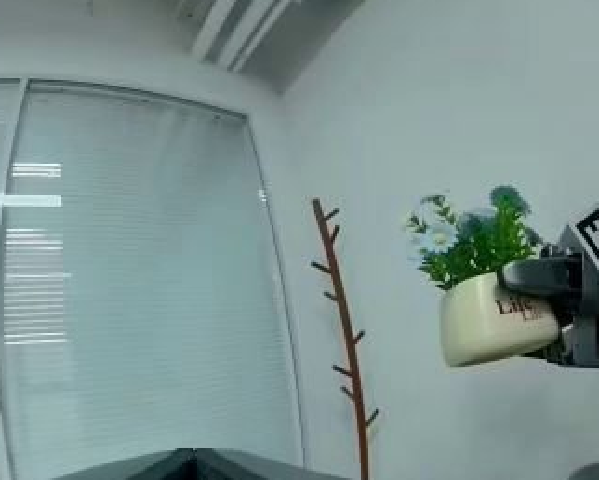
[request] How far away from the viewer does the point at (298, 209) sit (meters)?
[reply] Depth: 1.262 m.
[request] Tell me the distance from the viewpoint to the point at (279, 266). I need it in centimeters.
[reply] About 108.4 cm from the camera.
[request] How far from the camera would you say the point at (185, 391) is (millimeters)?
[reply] The point at (185, 391) sits about 676 mm away.
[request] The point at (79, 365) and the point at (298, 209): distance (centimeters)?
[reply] Estimated: 102.5 cm.
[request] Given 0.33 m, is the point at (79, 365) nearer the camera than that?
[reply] no
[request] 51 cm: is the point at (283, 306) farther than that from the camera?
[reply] yes
